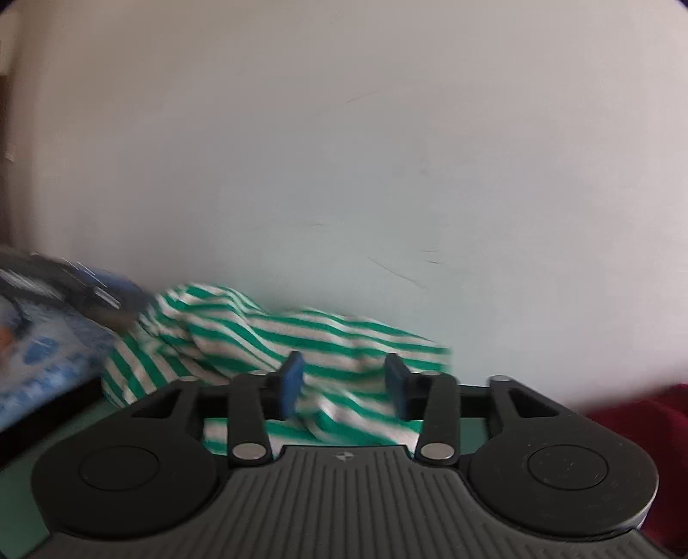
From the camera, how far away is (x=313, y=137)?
10.46 inches

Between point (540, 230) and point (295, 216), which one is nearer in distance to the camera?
point (540, 230)

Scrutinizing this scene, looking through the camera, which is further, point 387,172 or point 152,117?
point 152,117

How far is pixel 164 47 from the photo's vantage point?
0.280 meters

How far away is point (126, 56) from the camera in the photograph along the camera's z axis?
300mm

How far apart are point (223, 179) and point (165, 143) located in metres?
0.111

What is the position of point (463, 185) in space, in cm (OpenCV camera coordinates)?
(9.5, -7.1, 23.2)

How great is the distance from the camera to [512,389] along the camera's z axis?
0.080 meters

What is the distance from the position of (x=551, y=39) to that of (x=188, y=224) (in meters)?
0.414

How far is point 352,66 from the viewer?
23.2cm

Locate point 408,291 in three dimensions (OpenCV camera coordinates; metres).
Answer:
(0.058, 0.013, 0.275)

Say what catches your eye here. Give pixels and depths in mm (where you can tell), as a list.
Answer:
- wall (344, 150): 260 mm
- bunched striped shirt (267, 339)

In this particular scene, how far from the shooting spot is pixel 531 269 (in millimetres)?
229

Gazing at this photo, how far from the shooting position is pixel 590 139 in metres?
0.178

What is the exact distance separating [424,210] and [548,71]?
162mm

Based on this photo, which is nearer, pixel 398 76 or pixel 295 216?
pixel 398 76

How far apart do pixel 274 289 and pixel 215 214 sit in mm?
105

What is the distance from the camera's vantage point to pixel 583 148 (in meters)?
0.183
